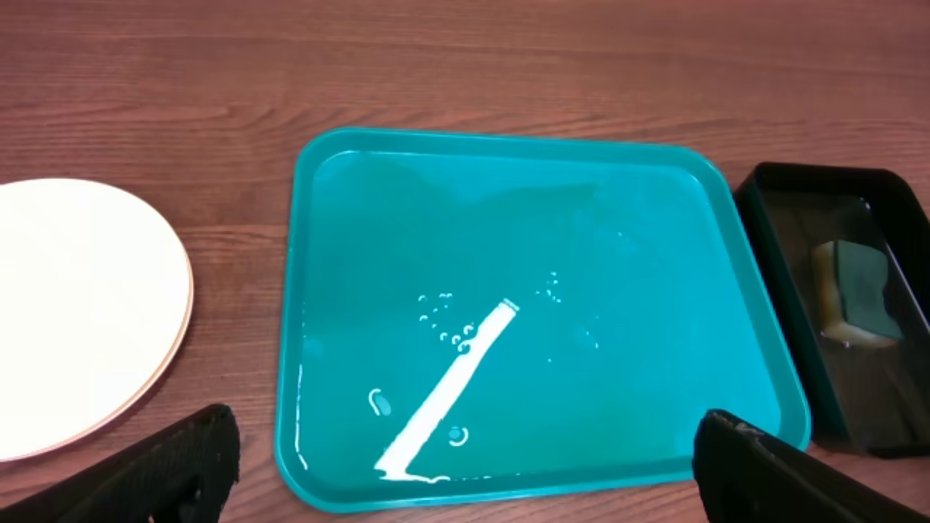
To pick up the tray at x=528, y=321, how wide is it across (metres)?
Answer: My estimate is 0.407 metres.
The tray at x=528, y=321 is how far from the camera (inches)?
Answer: Approximately 15.1 inches.
